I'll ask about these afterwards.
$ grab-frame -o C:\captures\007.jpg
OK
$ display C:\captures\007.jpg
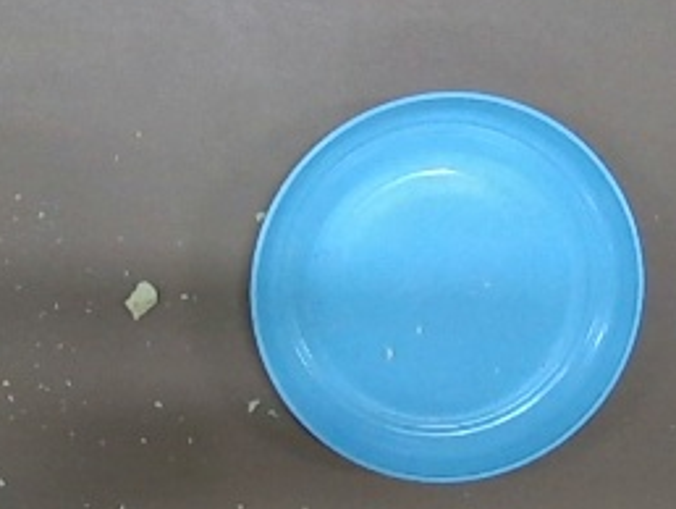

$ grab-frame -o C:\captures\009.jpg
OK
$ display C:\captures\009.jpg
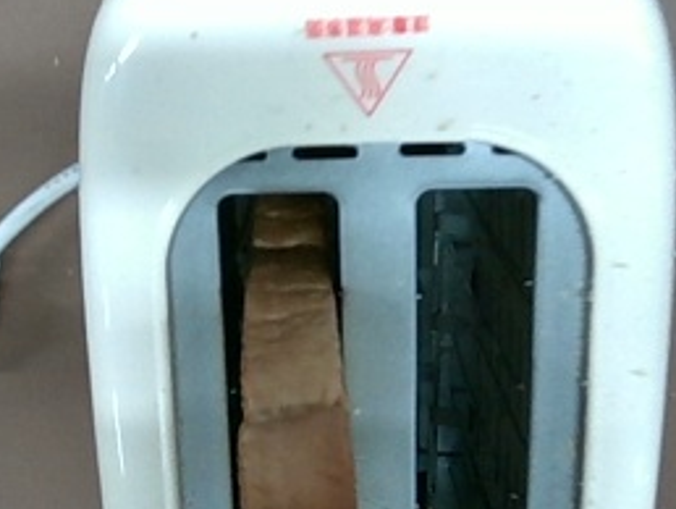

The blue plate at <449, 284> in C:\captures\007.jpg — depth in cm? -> Looks like 53.0 cm.
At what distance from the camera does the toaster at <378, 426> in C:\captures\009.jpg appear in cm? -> 22.9 cm from the camera.
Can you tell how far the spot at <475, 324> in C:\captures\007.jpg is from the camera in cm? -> Looks like 53.4 cm.
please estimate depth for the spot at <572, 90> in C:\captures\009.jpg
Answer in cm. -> About 20.3 cm.
